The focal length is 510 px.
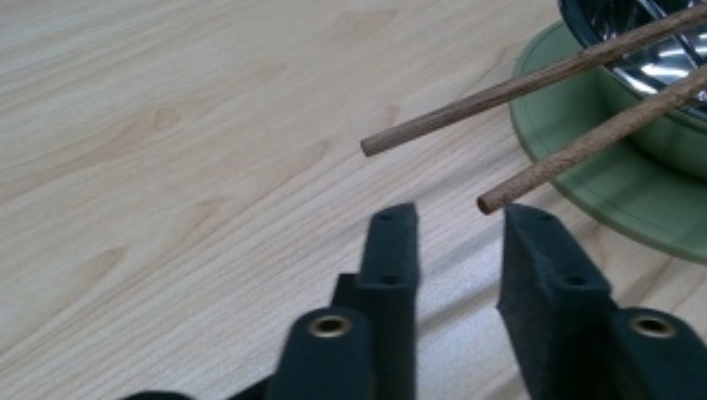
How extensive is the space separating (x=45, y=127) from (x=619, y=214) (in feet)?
0.774

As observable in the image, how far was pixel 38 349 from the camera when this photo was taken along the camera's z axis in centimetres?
16.4

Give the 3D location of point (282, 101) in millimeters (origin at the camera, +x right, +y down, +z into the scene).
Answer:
(-30, -43, 229)

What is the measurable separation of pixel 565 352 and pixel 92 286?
0.157 m

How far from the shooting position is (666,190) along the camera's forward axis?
165 millimetres

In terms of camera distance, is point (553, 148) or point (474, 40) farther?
point (474, 40)

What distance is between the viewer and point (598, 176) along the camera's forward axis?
0.174 meters

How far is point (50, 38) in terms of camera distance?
285mm

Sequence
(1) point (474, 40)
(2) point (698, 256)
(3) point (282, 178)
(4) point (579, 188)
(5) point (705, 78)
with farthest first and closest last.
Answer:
(1) point (474, 40)
(3) point (282, 178)
(4) point (579, 188)
(2) point (698, 256)
(5) point (705, 78)

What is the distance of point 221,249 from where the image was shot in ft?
0.590

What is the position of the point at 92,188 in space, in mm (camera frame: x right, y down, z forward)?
(-100, -4, 208)

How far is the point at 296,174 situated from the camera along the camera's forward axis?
0.199 metres

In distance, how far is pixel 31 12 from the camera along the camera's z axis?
0.996 feet

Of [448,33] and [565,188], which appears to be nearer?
[565,188]

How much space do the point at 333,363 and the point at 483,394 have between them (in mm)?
88

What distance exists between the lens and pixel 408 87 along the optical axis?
22.6 centimetres

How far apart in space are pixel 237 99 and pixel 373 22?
0.269 ft

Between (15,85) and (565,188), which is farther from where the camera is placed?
(15,85)

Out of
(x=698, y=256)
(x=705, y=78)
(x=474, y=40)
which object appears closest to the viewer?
(x=705, y=78)

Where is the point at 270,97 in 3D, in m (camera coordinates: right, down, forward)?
(-0.036, -0.045, 0.232)

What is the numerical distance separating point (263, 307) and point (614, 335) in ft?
0.383

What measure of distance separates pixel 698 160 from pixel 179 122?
200 mm

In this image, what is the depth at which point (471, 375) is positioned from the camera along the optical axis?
0.139 metres
